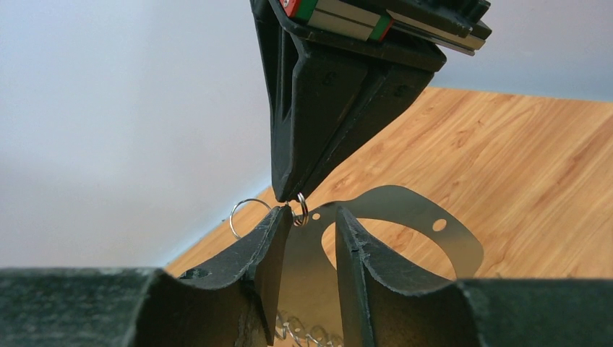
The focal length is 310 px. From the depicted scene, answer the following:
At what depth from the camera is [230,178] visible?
66.9 cm

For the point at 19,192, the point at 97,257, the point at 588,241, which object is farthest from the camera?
the point at 97,257

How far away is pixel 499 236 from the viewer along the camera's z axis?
391 millimetres

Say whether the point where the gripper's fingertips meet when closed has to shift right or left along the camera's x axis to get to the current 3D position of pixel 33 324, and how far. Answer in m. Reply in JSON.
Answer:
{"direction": "left", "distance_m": 0.026}

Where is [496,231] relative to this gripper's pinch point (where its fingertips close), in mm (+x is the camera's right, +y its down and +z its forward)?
(238, 53, 247)

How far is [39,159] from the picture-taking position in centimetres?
48.8

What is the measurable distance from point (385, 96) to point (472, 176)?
44.1cm

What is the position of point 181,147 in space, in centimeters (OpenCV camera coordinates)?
(-25.0, -5.5, 59.9)

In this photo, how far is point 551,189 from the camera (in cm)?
41.2

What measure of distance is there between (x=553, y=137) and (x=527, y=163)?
6.7cm

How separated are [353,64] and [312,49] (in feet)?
0.05

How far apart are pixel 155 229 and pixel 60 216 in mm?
152

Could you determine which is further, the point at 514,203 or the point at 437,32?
the point at 514,203

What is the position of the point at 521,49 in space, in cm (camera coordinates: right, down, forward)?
(41.1, -24.9, 60.6)

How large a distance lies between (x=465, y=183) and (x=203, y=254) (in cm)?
48.7

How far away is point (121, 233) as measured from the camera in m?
0.58

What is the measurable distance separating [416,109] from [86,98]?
633 mm

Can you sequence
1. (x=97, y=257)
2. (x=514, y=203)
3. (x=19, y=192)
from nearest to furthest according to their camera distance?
(x=514, y=203) < (x=19, y=192) < (x=97, y=257)

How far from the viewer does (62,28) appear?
1.510ft

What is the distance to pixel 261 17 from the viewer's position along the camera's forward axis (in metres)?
0.13

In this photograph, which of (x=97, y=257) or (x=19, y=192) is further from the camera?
(x=97, y=257)

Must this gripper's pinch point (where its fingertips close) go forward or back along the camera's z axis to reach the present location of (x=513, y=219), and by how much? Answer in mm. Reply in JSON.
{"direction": "forward", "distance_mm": 251}

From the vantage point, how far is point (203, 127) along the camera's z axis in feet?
2.00

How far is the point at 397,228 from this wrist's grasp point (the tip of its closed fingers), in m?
0.35

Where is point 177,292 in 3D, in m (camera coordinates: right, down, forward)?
(-0.016, 0.013, 0.036)

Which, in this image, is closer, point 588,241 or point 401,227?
point 588,241

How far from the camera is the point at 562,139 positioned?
0.47 metres
